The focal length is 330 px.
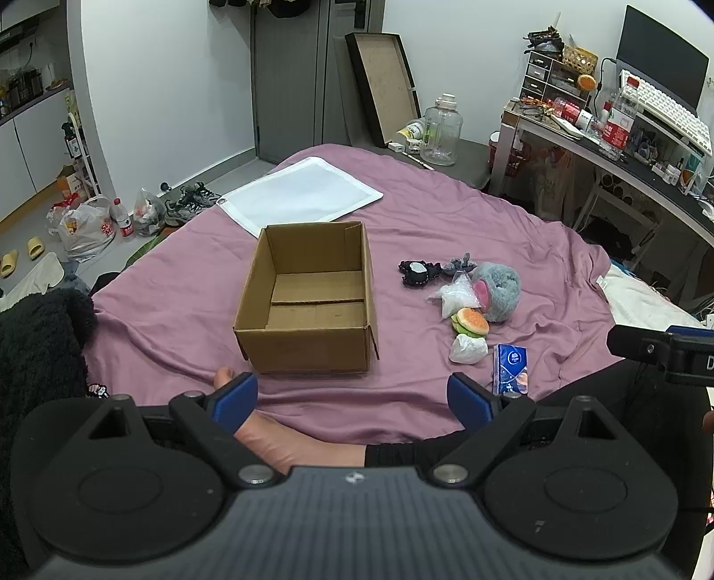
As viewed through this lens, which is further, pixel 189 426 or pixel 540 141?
pixel 540 141

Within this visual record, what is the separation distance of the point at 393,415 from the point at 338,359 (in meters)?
0.095

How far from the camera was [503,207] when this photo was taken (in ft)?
2.285

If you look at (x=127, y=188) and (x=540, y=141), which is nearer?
(x=540, y=141)

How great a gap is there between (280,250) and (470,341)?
12.09 inches

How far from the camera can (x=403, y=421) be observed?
0.371 m

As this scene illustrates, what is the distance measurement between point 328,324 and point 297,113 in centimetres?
145.0

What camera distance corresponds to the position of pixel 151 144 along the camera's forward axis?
1.196 metres

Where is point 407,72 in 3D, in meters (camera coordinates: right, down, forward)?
(0.208, -0.876, 1.065)

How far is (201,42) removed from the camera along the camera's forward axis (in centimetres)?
109.0

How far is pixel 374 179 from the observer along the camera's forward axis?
0.760 meters

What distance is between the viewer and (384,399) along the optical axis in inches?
15.18

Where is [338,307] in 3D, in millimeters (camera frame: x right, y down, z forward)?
(-22, 14, 481)

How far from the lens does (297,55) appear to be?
126.7 centimetres

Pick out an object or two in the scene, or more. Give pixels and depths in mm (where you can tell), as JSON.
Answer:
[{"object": "blue tissue pack", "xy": [510, 370], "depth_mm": 403}, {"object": "grey plush", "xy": [497, 286], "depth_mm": 473}, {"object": "white wad", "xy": [466, 349], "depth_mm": 404}, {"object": "clear plastic bag", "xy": [453, 296]}, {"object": "empty open cardboard box", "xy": [307, 299], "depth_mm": 492}, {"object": "burger toy", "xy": [471, 321], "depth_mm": 439}]

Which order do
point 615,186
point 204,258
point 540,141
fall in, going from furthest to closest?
point 540,141 > point 615,186 > point 204,258

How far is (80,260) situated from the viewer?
1.133m

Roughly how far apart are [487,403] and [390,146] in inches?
40.96
